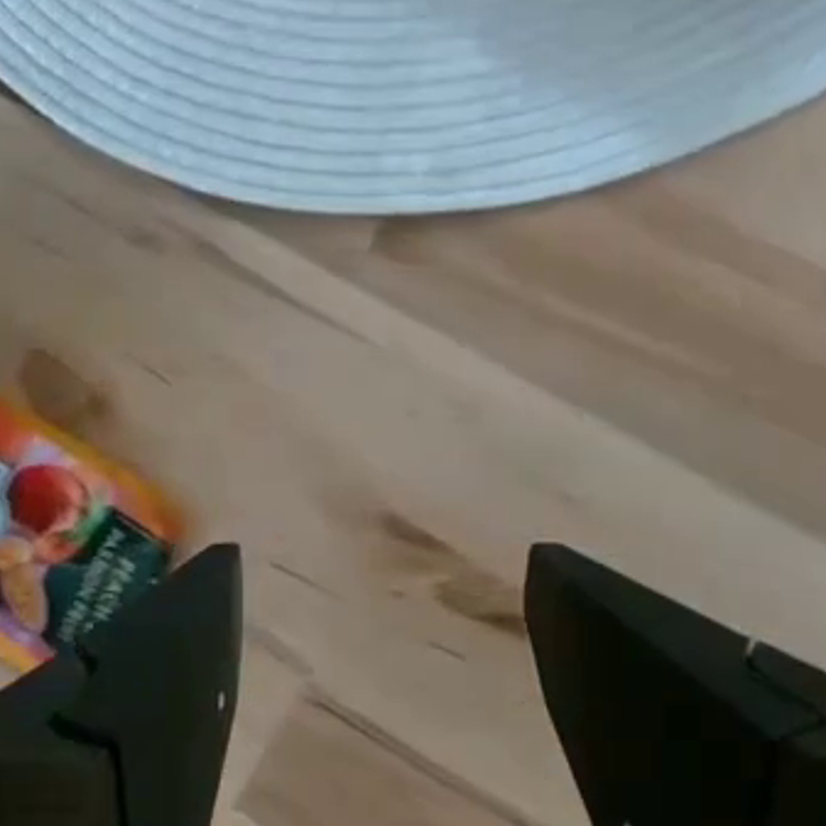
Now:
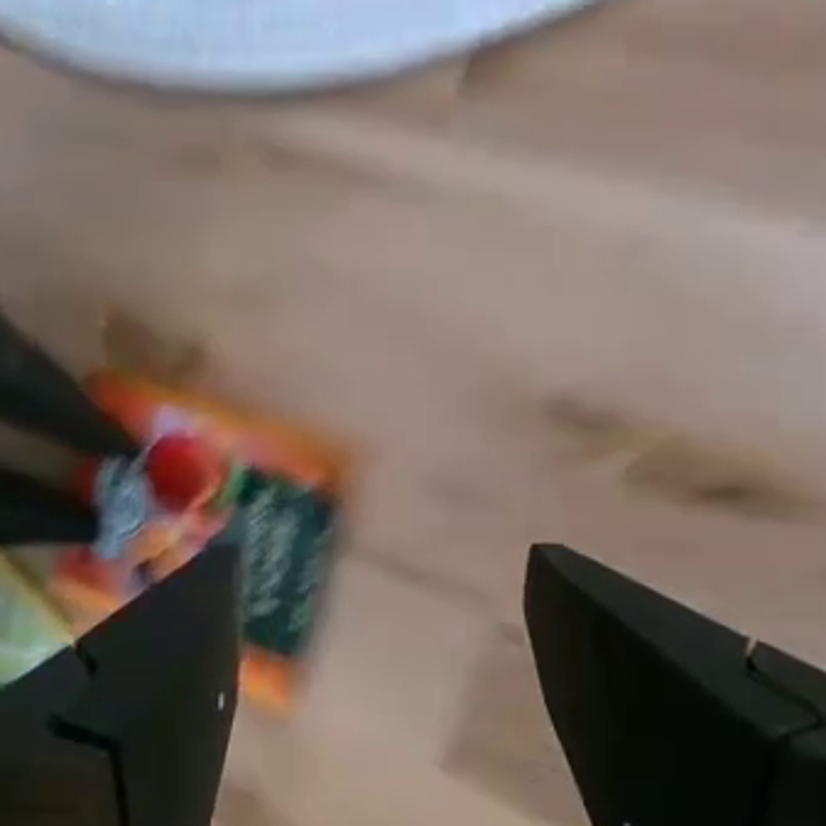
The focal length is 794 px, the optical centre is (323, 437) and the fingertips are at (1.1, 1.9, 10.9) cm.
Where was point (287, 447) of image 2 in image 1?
[142, 501]
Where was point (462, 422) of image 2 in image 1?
[302, 514]
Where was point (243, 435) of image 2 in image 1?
[107, 481]
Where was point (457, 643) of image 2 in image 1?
[268, 701]
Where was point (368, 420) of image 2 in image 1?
[223, 494]
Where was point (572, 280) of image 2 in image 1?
[422, 422]
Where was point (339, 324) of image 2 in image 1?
[221, 410]
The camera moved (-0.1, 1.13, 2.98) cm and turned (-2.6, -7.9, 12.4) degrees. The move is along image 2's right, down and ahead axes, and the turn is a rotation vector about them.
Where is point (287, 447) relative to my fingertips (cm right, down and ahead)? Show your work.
In image 1: (142, 501)
Lens distortion: small
Without the rotation = (142, 501) rotated by (2.6, 7.9, -12.4) degrees = (268, 489)
Parallax in y = 489 - 447 = 42 px
Pixels from centre = 489 - 437 = 52 px
Depth = (focal length * move down - pixels from centre * move ahead) / parallax = (794 * 1.13 - 52 * 2.98) / 42 = (897.22 - 154.96) / 42 = 742.26 / 42 = 17.7 cm
Right of the camera = (x - centre x) * depth / focal length = (287 - 323) * 17.7 / 794 = -0.8 cm
Down from the camera = (y - centre y) * depth / focal length = (447 - 437) * 17.7 / 794 = 0.2 cm
Offset = (right, down, depth) - fingertips = (-0.8, 0.2, 17.7) - (1.1, 1.9, 10.9) = (-1.9, -1.7, 6.8) cm
Between the fingers? no
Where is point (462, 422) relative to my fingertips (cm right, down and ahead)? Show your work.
In image 1: (302, 514)
Lens distortion: small
Without the rotation = (302, 514) rotated by (2.6, 7.9, -12.4) degrees = (424, 469)
Parallax in y = 469 - 422 = 47 px
Pixels from centre = 469 - 437 = 32 px
Depth = (focal length * move down - pixels from centre * move ahead) / parallax = (794 * 1.13 - 32 * 2.98) / 47 = (897.22 - 95.36) / 47 = 801.86 / 47 = 17.1 cm
Right of the camera = (x - centre x) * depth / focal length = (462 - 323) * 17.1 / 794 = 3.0 cm
Down from the camera = (y - centre y) * depth / focal length = (422 - 437) * 17.1 / 794 = -0.3 cm
Offset = (right, down, depth) - fingertips = (3.0, -0.3, 17.1) - (1.1, 1.9, 10.9) = (1.9, -2.2, 6.2) cm
Between the fingers? no
